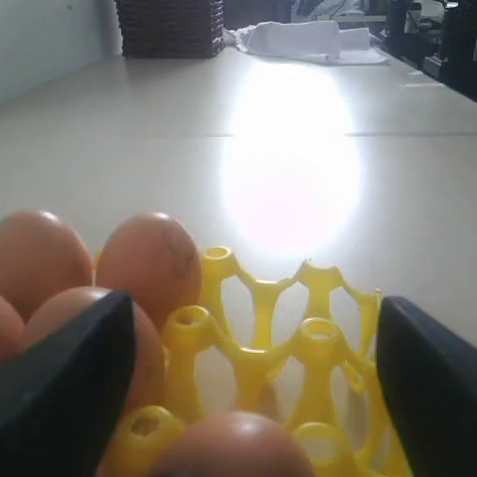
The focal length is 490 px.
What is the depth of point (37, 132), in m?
0.638
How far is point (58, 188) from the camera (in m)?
0.471
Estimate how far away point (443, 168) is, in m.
0.487
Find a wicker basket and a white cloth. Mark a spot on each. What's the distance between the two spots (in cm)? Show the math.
Wicker basket: at (170, 24), depth: about 115.9 cm
White cloth: at (294, 41), depth: about 121.6 cm
Gap across the image: about 29.7 cm
Depth gap = 121.6 - 115.9 = 5.7 cm
Straight-line distance = sqrt(gap across the image^2 + depth gap^2) = sqrt(29.7^2 + 5.7^2) = 30.2 cm
